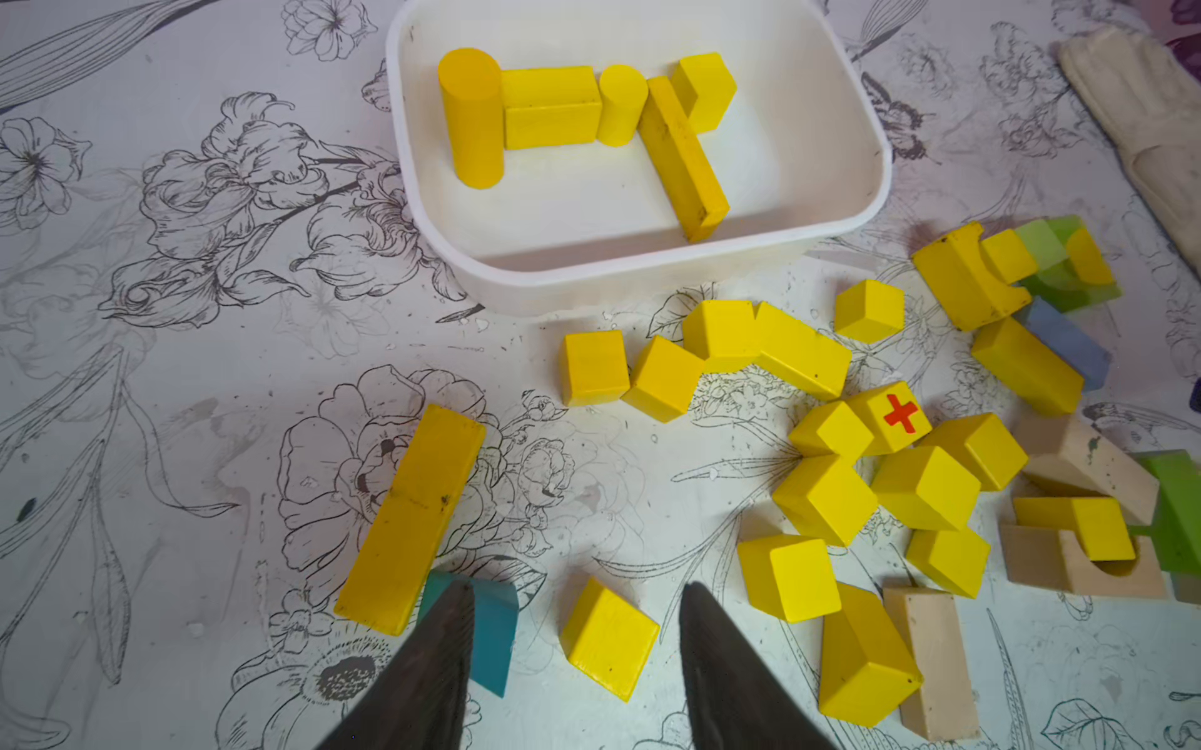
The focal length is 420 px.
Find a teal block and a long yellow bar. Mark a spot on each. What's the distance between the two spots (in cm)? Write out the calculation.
Teal block: at (498, 605), depth ≈ 16.7 cm
Long yellow bar: at (390, 571), depth ≈ 18.2 cm
Offset across the image ≈ 5.0 cm
Depth offset = 18.2 - 16.7 = 1.5 cm
Total distance = √(offset across the image² + depth offset²) = √(5.0² + 1.5²) = 5.2 cm
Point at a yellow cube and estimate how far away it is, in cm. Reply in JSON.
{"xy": [607, 639], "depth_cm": 17.4}
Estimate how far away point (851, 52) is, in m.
0.339
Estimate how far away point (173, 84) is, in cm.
24.5
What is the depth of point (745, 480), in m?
0.231
